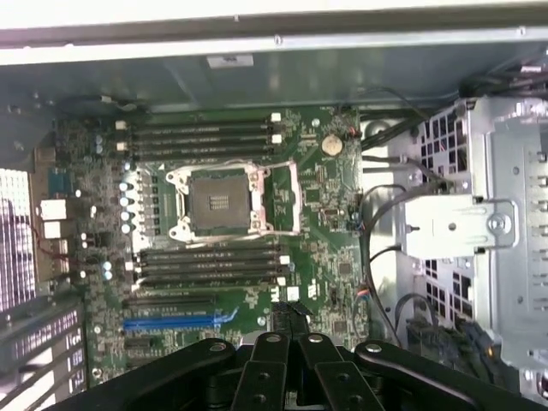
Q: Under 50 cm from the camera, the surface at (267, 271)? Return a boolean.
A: true
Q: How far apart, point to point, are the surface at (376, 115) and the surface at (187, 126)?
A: 19.2 cm
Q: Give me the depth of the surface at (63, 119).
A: 33.1 cm
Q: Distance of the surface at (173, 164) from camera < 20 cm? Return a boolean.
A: false
